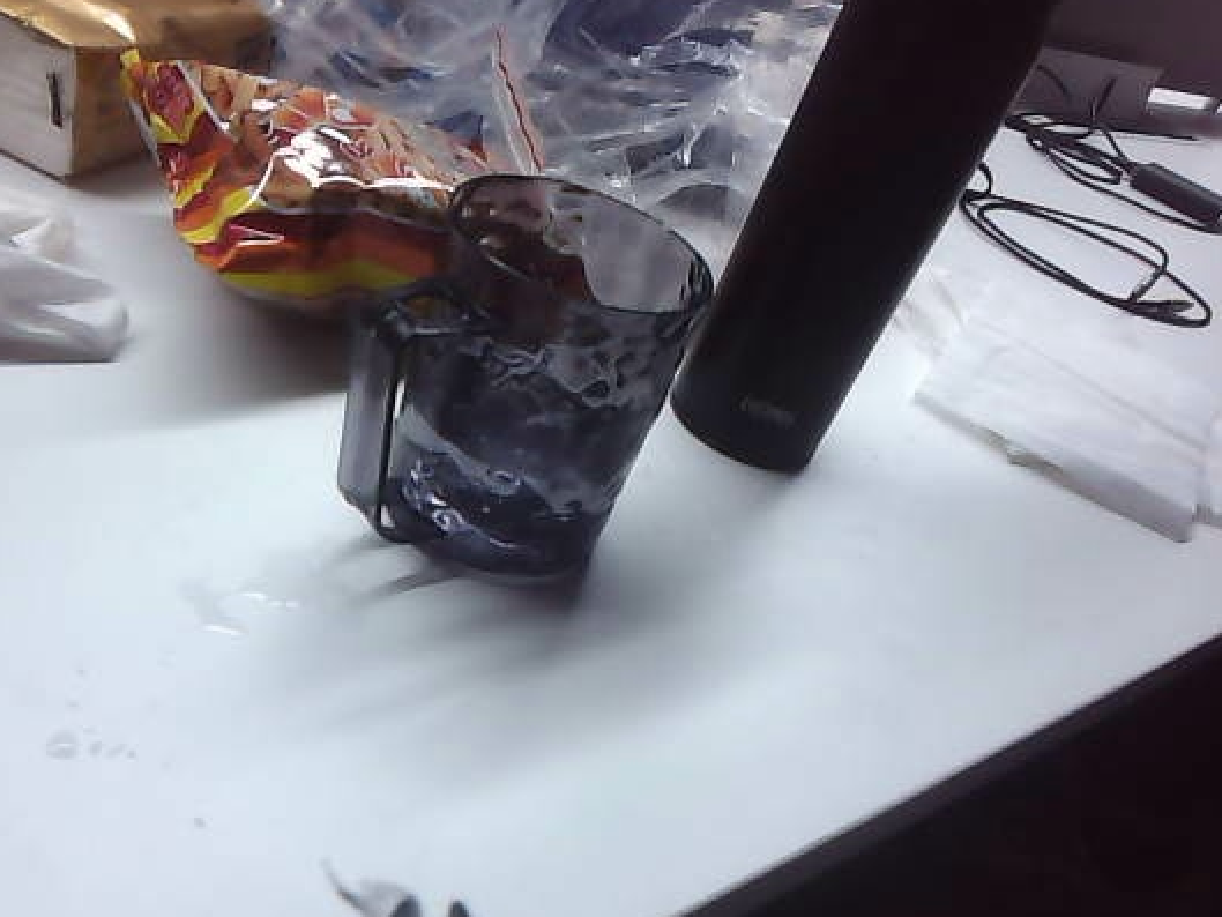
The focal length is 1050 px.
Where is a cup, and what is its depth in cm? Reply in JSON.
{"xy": [520, 384], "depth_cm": 27.3}
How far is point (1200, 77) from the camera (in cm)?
149.4
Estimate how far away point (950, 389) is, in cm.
52.0
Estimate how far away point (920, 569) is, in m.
0.395
